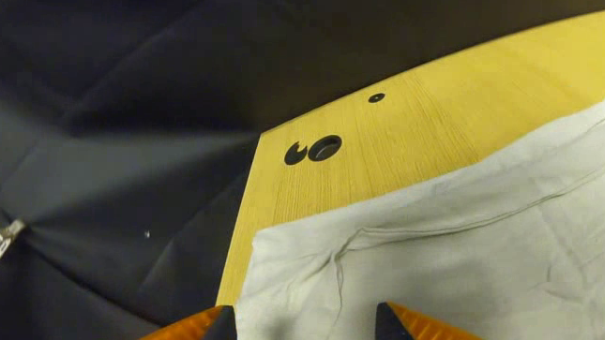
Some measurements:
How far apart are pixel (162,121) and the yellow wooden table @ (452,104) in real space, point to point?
around 46.0cm
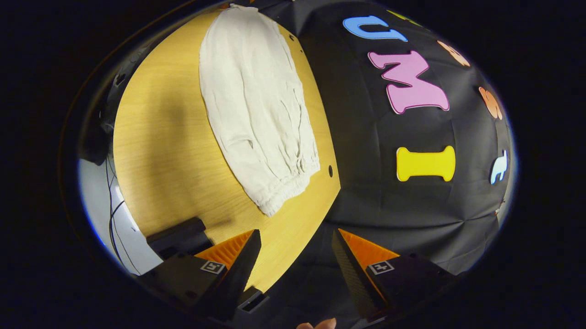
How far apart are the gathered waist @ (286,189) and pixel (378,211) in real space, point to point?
around 60.9cm
